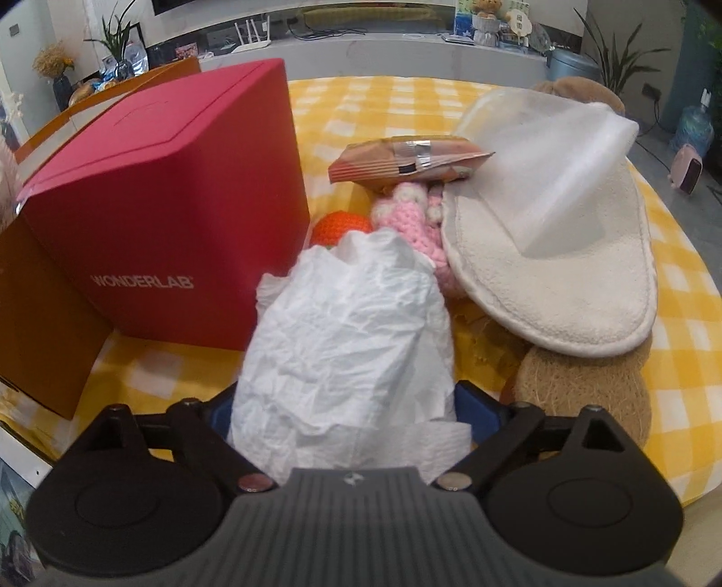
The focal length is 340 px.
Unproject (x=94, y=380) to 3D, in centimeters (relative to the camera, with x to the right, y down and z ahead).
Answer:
(-17.1, 5.0, 16.7)

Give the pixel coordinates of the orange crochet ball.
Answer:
(341, 227)

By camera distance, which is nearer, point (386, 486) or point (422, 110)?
point (386, 486)

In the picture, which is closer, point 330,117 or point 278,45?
point 330,117

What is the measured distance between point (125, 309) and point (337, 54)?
1615 mm

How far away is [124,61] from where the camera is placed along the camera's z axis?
126.6 cm

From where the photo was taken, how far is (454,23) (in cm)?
121.2

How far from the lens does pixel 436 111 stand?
12.57 inches

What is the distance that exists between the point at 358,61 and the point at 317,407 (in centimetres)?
167.6

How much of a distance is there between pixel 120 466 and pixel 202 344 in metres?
0.130

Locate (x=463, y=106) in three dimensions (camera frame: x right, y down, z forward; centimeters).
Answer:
(12.7, -23.1, 32.9)

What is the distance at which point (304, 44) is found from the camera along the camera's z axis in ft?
4.043

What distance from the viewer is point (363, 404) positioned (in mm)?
86

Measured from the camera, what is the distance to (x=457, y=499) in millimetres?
51

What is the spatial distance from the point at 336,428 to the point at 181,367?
0.417ft

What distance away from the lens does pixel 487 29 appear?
3.656 feet

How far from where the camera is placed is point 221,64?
4.286ft

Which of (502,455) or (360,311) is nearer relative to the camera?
(502,455)
